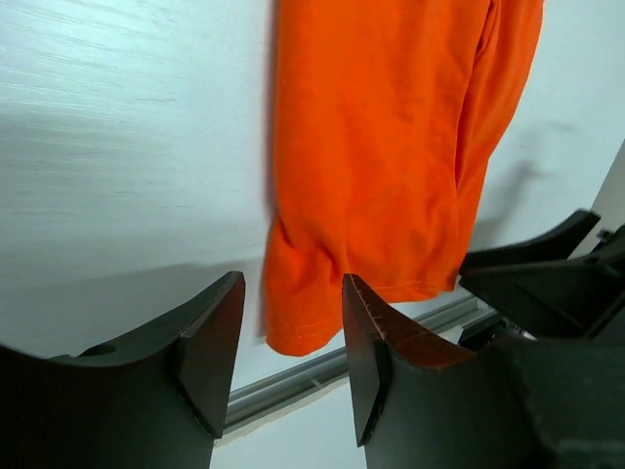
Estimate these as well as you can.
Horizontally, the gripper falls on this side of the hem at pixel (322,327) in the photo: left
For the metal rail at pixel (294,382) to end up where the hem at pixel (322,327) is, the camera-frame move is 0.7 inches to the right, 1.8 inches up and 1.7 inches back.
